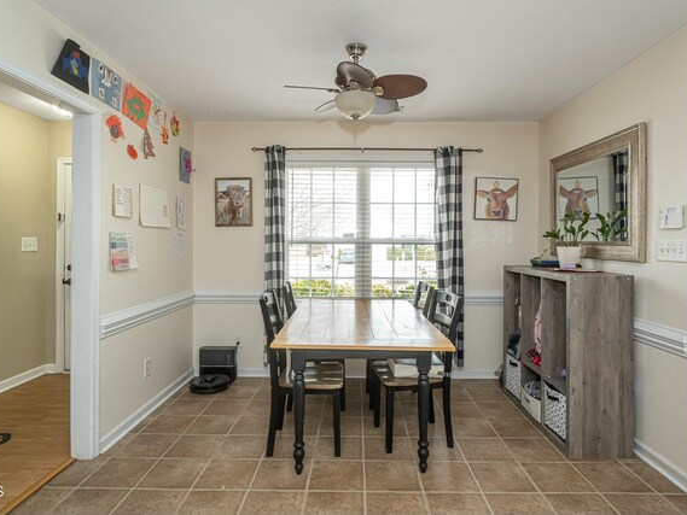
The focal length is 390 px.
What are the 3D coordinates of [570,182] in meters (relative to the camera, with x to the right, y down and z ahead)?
(1.82, -0.60, 3.10)

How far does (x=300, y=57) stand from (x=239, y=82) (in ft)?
2.02

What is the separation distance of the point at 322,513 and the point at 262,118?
313 cm

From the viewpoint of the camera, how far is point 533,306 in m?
3.08

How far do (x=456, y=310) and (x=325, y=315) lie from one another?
899mm

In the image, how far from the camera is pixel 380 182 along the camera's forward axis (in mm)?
3746

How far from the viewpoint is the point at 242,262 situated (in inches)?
148

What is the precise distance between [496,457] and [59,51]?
3339mm

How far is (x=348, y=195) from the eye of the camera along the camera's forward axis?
377 centimetres

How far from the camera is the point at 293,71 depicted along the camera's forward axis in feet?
8.70

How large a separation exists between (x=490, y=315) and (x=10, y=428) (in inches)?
151

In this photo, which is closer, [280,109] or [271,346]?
[271,346]

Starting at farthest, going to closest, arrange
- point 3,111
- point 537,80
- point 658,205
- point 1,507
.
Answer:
point 3,111, point 537,80, point 658,205, point 1,507

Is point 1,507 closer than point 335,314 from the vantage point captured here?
Yes

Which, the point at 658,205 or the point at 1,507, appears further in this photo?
the point at 658,205

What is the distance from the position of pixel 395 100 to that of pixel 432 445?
7.27ft

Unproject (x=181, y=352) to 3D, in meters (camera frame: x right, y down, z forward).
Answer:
(-1.45, 0.85, 3.52)

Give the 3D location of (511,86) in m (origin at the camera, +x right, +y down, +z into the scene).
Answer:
(1.24, -1.27, 2.86)

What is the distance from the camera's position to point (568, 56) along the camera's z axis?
2.40m

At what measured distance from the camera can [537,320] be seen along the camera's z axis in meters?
2.87

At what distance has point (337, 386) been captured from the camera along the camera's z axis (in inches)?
91.1

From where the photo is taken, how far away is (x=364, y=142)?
370cm

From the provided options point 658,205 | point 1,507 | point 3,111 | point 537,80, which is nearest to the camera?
point 1,507
